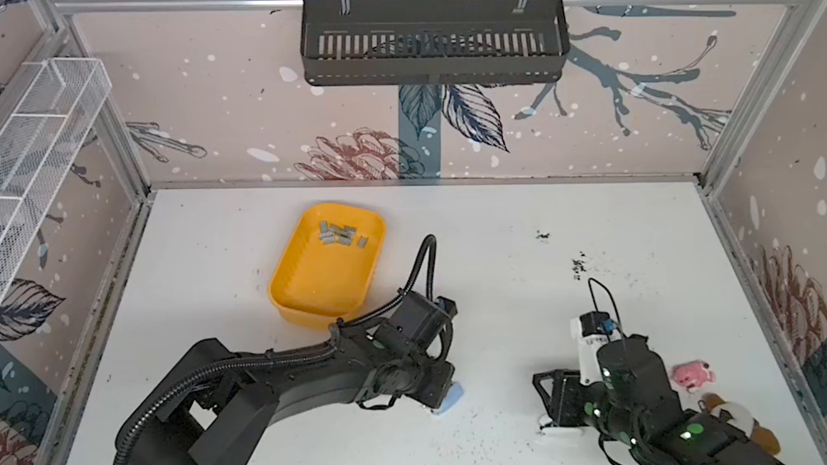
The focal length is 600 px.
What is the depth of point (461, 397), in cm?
93.2
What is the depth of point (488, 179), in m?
1.277
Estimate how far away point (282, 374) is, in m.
0.543
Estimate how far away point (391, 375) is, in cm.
68.9
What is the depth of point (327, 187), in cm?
127.9
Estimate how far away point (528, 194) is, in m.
1.241
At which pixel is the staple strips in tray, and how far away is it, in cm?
(329, 233), 114.7 cm
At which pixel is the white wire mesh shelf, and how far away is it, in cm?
(2, 183), 80.1 cm
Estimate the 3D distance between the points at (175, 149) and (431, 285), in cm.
66.5
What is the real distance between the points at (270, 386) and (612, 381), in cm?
38.3
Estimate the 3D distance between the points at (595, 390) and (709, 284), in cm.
46.4
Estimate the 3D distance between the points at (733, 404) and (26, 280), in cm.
109.7
